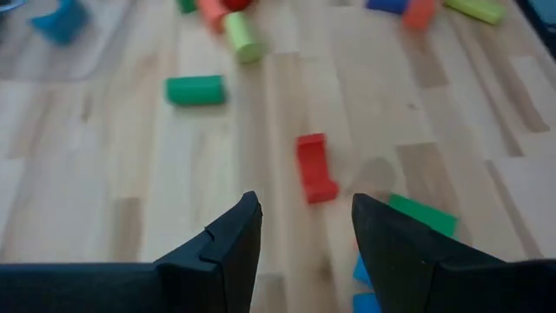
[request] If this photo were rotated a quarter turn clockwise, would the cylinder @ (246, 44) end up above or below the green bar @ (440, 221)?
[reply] above
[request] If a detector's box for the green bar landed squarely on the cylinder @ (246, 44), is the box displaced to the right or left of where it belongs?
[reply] left
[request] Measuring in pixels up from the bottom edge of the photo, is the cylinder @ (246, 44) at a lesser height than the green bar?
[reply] no
